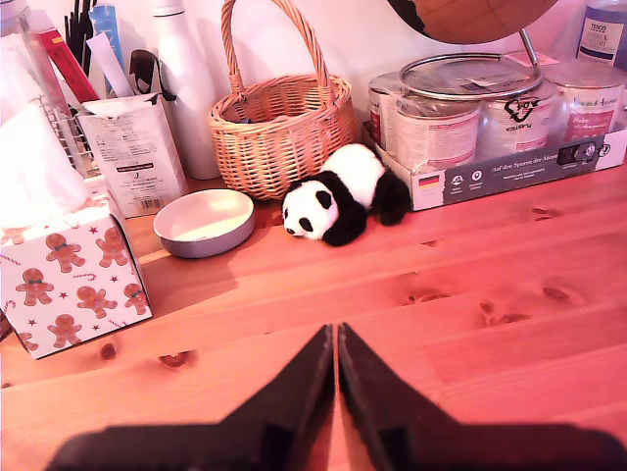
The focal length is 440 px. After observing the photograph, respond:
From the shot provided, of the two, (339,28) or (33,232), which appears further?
(339,28)

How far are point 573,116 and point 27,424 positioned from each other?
0.616 metres

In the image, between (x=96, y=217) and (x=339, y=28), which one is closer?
(x=96, y=217)

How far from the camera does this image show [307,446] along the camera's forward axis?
0.086 metres

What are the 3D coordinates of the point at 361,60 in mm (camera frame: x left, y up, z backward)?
(-58, 259, -638)

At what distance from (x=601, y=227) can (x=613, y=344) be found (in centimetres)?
15.0

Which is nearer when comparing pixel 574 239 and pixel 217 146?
pixel 574 239

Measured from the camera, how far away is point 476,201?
0.508m

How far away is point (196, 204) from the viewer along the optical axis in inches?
22.00

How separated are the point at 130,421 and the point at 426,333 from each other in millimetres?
246

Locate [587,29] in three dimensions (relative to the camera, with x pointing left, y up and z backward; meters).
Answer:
(-0.334, 0.263, -0.554)

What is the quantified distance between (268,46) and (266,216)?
0.249 m

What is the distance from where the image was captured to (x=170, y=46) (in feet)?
1.732

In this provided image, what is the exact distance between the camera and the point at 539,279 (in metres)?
0.399

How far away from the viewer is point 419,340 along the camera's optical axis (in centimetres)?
36.7

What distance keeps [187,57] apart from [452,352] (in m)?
0.450

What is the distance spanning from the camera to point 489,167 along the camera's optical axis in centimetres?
50.4

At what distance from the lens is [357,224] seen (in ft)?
1.610

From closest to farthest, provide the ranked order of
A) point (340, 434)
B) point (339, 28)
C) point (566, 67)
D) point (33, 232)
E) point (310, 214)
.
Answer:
point (340, 434), point (33, 232), point (310, 214), point (566, 67), point (339, 28)

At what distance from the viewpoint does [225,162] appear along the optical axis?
1.802 feet

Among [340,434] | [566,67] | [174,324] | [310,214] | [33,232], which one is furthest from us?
[566,67]

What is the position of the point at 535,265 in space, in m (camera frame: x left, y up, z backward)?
(-0.200, -0.023, -0.413)

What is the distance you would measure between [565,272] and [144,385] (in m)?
0.381
